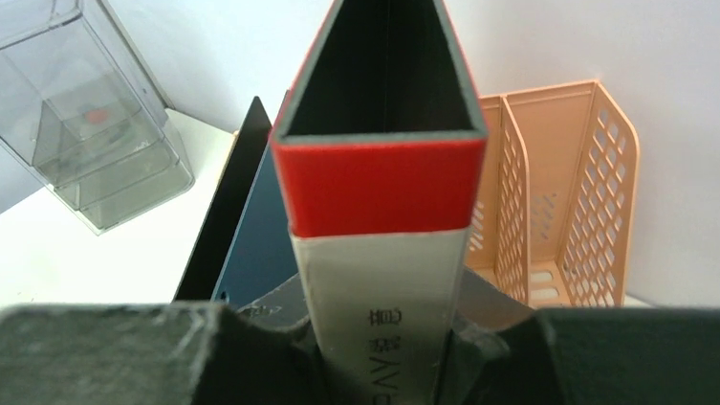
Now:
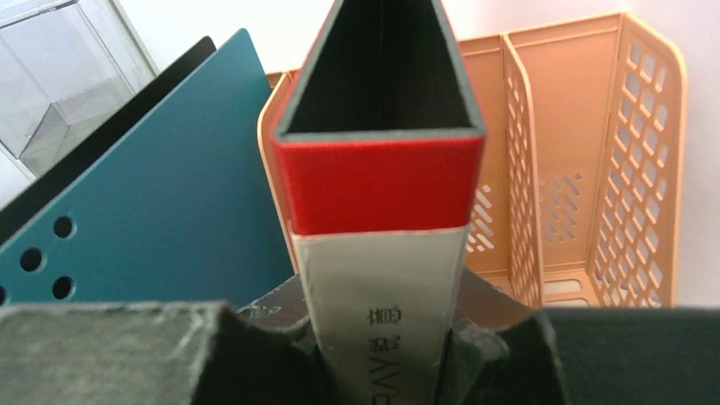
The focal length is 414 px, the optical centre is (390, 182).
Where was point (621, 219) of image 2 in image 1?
[586, 233]
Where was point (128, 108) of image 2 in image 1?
[224, 187]
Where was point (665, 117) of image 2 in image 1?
[623, 173]
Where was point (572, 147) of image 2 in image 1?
[550, 175]
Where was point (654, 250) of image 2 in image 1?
[611, 263]
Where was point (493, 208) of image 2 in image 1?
[485, 219]
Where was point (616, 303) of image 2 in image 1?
[580, 293]
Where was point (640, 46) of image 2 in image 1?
[607, 113]
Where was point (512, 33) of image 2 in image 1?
[509, 95]
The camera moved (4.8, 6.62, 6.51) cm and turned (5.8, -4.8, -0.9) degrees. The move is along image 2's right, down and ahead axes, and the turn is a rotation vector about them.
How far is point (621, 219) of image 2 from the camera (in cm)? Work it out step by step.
Same point in image 1: (586, 233)
Lens distortion: small
With the camera's turn undone = (586, 233) rotated by (-5.8, 4.8, 0.9) degrees = (633, 283)
Disparity in y = 283 − 219 = 64 px
Pixels from centre = 283 − 182 = 101 px
Depth = (focal length × move down − pixels from centre × move ahead) ÷ disparity = (414 × 6.62 − 101 × 6.51) ÷ 64 = (2740.68 − 657.51) ÷ 64 = 2083.17 ÷ 64 = 32.5 cm
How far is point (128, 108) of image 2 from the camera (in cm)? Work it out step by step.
Same point in image 1: (224, 187)
Lens distortion: small
With the camera's turn undone = (224, 187) rotated by (-5.8, 4.8, 0.9) degrees = (262, 226)
Disparity in x = 262 − 128 = 134 px
Pixels from centre = 262 − 390 = -128 px
Depth = (focal length × move right − pixels from centre × move ahead) ÷ disparity = (414 × 4.8 − (-128) × 6.51) ÷ 134 = (1987.2 − (-833.28)) ÷ 134 = 2820.48 ÷ 134 = 21.0 cm
